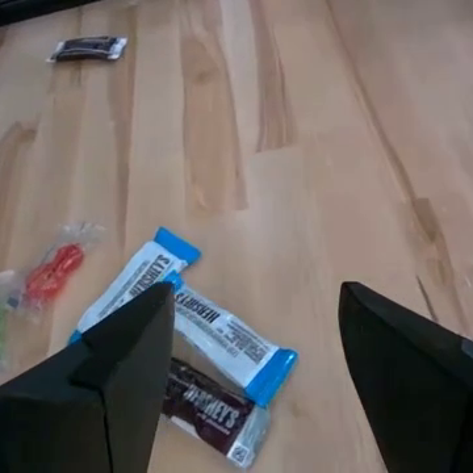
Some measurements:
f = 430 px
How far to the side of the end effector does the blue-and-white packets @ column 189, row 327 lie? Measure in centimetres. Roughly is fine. Just about 3 cm left.
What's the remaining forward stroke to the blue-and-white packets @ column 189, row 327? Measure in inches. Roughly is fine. 4 in from the fingertips.
